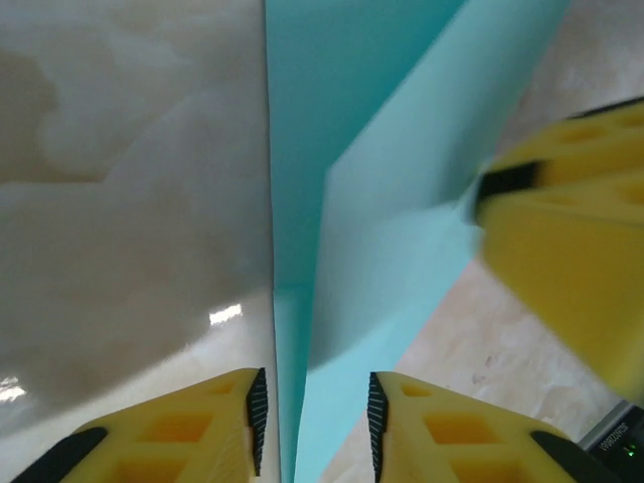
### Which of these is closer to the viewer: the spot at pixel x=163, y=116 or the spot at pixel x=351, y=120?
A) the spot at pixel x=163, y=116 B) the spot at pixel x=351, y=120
A)

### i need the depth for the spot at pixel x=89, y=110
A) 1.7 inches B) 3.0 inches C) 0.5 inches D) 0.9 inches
B)

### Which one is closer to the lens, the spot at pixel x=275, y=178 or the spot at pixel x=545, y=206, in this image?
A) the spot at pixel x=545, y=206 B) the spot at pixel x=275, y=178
A)

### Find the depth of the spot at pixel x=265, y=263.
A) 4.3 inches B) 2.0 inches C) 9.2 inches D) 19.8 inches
A)

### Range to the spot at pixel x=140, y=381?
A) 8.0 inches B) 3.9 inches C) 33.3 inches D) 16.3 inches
B)

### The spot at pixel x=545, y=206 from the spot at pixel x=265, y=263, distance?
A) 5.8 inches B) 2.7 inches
B)

